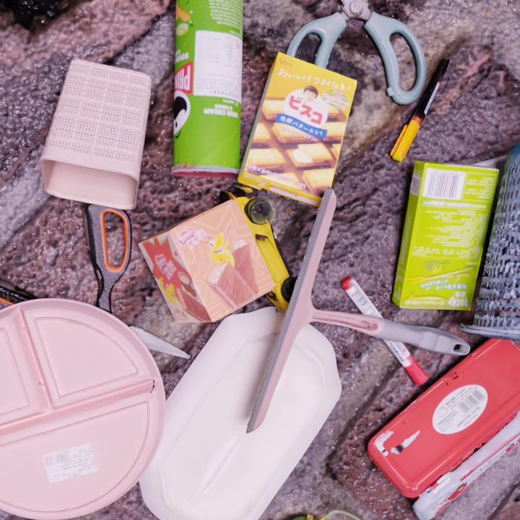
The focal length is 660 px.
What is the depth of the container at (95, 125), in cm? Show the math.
Edges: (109, 65), (83, 202)
Actual size across the view: about 13.3 cm
Size in pixels = sqrt((109 - 83)^2 + (202 - 65)^2) = 139 px
Distance from the camera = focal length * actual size / size in pixels = 660 * 13.3 / 139 = 63.2 cm
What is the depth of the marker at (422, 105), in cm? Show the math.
Edges: (448, 58), (394, 160)
Actual size across the view: about 12.4 cm
Size in pixels = sqrt((448 - 394)^2 + (160 - 58)^2) = 115 px
Distance from the camera = focal length * actual size / size in pixels = 660 * 12.4 / 115 = 71.2 cm
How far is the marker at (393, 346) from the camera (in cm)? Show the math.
Edges: (344, 277), (424, 383)
Actual size across the view: about 14.5 cm
Size in pixels = sqrt((424 - 344)^2 + (383 - 277)^2) = 133 px
Distance from the camera = focal length * actual size / size in pixels = 660 * 14.5 / 133 = 72.0 cm
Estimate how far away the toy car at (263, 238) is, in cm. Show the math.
Edges: (229, 188), (287, 307)
Actual size across the view: about 13.5 cm
Size in pixels = sqrt((287 - 229)^2 + (307 - 188)^2) = 132 px
Distance from the camera = focal length * actual size / size in pixels = 660 * 13.5 / 132 = 67.5 cm
